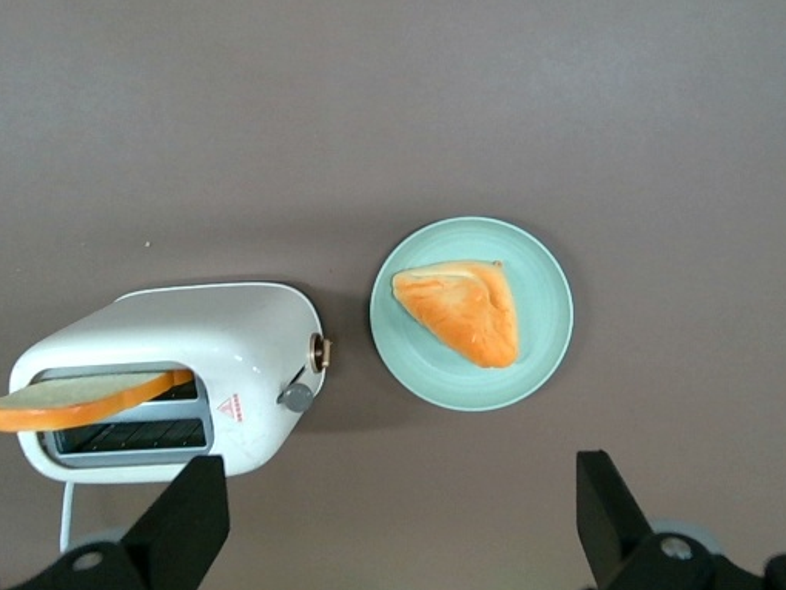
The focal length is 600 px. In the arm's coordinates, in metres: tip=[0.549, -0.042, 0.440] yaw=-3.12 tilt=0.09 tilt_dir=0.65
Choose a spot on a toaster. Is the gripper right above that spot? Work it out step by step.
Toaster: at (238, 336)
Where the gripper would land: (469, 216)
Gap right in the picture ≈ -0.181 m
Gap up in the picture ≈ -0.074 m
Picture right, in the arm's axes = (cos(yaw), sin(yaw)) = (cos(-3.12), sin(-3.12)) = (-1.000, -0.022)
Picture up, in the arm's axes = (-sin(yaw), cos(yaw)) = (0.022, -1.000)
Move = gap right × picture right + gap up × picture up = -0.181 × (-1.000, -0.022) + (-0.074) × (0.022, -1.000) = (0.179, 0.078) m
Target = tip + move = (0.549, -0.042) + (0.179, 0.078) = (0.728, 0.036) m
Distance to move = √(0.179² + 0.078²) = 0.195 m
Lined up (within 0.02 m)? 0.195 ≥ 0.02, so no
